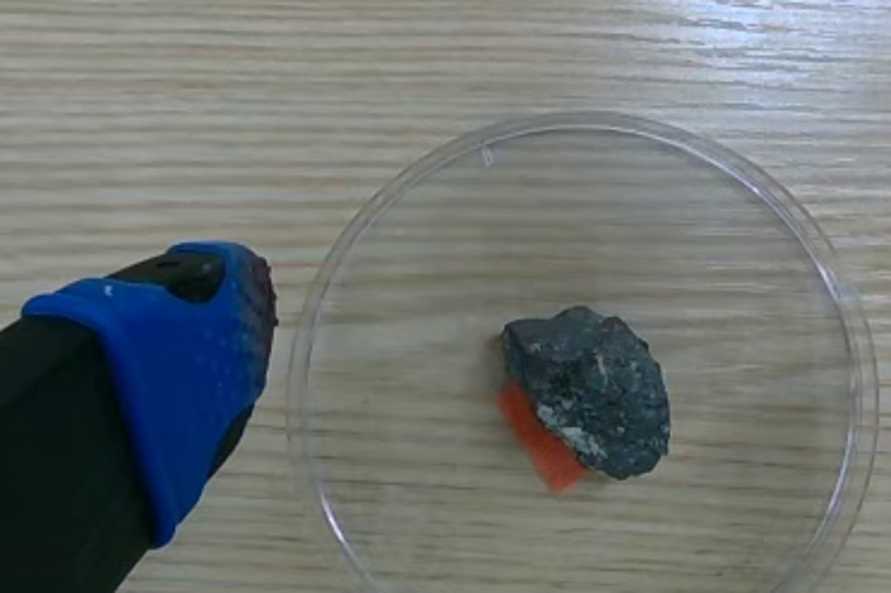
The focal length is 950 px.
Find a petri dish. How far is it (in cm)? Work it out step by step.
Location: (606, 586)
Opposite edges: (347, 561), (824, 243)
Size in pixels = √((824 − 347)² + (561 − 243)²) = 573 px
Real size ≈ 9.5 cm
Distance from the camera = focal length × real size / size in pixels = 950 × 9.5 / 573 = 15.8 cm
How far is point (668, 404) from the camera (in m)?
0.157
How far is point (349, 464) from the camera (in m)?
0.156
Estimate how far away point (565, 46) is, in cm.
15.8
